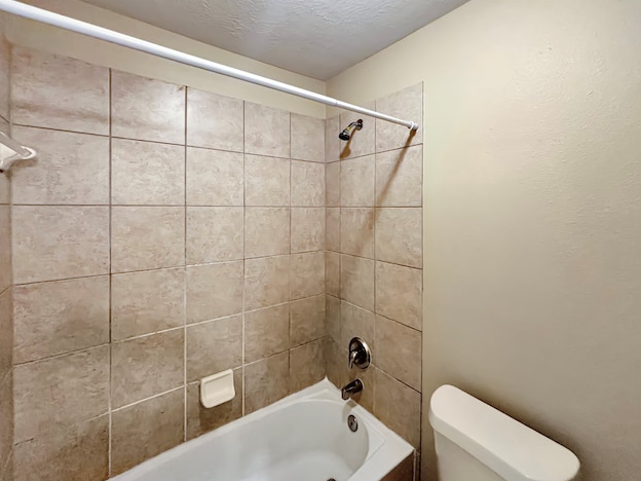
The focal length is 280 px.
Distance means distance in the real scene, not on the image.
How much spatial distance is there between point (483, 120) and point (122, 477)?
6.78ft

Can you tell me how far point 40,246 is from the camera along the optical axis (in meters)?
1.03

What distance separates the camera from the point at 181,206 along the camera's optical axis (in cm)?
129

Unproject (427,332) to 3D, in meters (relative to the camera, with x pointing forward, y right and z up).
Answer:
(1.24, 0.48, -0.41)

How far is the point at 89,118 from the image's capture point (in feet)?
3.61

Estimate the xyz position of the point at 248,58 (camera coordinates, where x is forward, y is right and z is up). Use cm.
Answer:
(148, -38, 96)

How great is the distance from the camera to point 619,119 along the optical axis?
75cm

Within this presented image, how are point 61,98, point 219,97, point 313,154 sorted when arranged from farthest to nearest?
point 313,154 > point 219,97 > point 61,98

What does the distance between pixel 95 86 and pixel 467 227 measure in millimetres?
1567

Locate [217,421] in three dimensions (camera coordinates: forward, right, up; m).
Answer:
(1.45, -0.54, -0.94)

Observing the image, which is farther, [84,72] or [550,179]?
[84,72]

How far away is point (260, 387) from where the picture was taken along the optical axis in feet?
5.17

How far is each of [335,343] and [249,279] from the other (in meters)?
0.70

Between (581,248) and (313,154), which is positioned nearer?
(581,248)

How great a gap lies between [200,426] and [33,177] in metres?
1.30

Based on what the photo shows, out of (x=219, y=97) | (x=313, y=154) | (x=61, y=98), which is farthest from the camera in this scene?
(x=313, y=154)

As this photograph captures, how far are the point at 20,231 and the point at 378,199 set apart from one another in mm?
1442

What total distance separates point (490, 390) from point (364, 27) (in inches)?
61.6

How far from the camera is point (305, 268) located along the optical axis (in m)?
1.71

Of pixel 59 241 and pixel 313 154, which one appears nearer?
pixel 59 241

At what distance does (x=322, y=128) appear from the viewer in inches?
68.6

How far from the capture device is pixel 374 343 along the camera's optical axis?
4.86ft

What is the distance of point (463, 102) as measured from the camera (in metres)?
1.08
